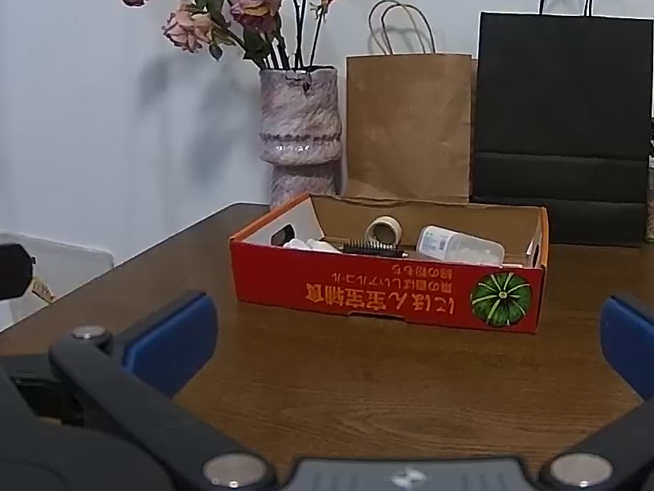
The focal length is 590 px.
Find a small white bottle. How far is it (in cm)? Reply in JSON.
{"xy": [446, 245], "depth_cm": 62.0}
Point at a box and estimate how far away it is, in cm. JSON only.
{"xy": [411, 288], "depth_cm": 56.6}
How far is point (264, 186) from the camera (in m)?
1.048
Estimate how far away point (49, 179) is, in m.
1.165
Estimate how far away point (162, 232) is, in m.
1.116
